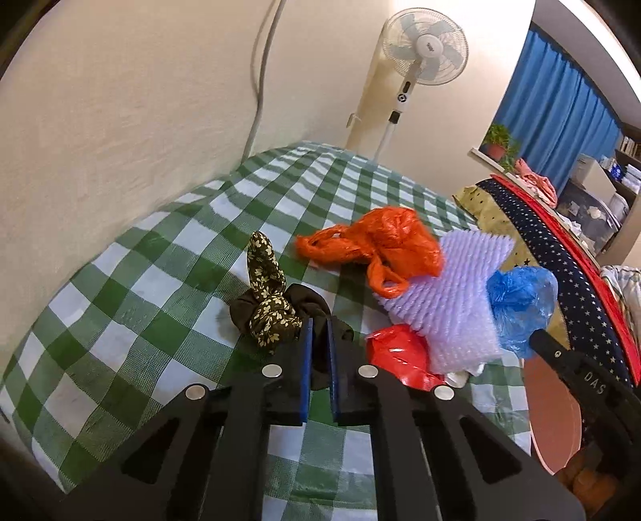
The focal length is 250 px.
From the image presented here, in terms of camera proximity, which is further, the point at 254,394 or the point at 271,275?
the point at 271,275

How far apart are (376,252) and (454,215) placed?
0.380 metres

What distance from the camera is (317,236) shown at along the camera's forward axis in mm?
247

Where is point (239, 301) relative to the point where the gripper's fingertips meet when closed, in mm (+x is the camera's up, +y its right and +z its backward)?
(9, -52, -22)

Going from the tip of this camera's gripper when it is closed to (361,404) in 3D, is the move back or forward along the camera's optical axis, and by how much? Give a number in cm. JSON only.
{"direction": "back", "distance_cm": 6.5}

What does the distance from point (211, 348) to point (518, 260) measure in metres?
0.777

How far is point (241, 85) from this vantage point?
0.245 m

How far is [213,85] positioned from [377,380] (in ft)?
0.975

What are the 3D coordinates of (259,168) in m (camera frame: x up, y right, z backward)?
(0.136, -0.088, -0.334)

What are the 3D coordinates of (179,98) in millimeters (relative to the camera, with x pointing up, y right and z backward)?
(155, -134, -168)

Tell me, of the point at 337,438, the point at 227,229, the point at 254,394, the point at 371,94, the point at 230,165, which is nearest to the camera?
the point at 254,394

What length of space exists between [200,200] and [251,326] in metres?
0.157

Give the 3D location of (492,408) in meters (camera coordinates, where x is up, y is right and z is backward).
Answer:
(-0.141, 0.165, -0.163)

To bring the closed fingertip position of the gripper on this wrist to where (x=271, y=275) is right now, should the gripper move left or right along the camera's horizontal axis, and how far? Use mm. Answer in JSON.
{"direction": "left", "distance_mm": 30}

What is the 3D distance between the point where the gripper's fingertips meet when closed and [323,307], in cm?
2.8

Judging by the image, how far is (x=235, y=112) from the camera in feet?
0.888

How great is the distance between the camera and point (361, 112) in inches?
51.77

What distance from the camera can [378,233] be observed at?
0.738 feet

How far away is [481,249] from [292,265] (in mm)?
192

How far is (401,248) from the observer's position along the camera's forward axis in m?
0.212

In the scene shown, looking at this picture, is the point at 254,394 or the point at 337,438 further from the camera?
the point at 337,438

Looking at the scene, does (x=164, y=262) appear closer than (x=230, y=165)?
Yes

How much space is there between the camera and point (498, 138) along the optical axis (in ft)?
4.143

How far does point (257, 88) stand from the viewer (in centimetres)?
28.0

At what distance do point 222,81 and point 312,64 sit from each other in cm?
28.3

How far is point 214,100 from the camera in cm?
21.8

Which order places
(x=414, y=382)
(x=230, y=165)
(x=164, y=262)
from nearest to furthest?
(x=414, y=382) → (x=164, y=262) → (x=230, y=165)
